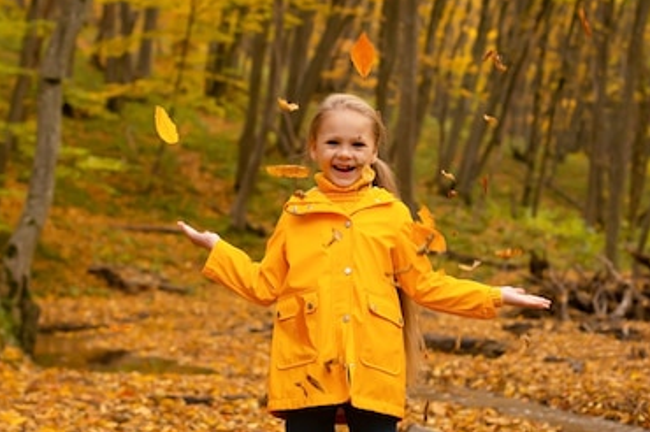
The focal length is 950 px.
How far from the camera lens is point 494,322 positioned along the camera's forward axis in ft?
40.2

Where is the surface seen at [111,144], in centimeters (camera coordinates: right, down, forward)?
(-475, -158, 2120)

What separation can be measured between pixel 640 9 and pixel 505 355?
7.03 metres

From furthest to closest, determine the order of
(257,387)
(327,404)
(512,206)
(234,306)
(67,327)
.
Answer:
(512,206), (234,306), (67,327), (257,387), (327,404)

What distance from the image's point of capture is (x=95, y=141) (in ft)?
68.9

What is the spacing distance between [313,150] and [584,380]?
531cm

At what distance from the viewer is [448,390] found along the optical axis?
27.6 feet

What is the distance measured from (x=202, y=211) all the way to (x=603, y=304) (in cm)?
1006

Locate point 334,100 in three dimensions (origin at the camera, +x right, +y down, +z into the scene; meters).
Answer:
(0.03, -0.41, 3.37)

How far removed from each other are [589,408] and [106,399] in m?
3.73

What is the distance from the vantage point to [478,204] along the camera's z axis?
20.7 m

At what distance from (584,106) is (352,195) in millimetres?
30656

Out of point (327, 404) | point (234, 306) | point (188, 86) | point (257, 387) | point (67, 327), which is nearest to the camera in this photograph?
point (327, 404)

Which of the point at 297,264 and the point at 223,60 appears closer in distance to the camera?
the point at 297,264

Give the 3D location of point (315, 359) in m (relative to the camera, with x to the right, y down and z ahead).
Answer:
(-0.03, 0.47, 3.09)

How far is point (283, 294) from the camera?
3268mm

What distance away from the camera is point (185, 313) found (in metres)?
13.5

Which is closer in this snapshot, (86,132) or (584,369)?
(584,369)

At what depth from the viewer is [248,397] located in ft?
24.3

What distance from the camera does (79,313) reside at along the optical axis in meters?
13.1

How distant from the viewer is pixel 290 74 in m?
22.5

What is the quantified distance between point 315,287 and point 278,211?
17.3m
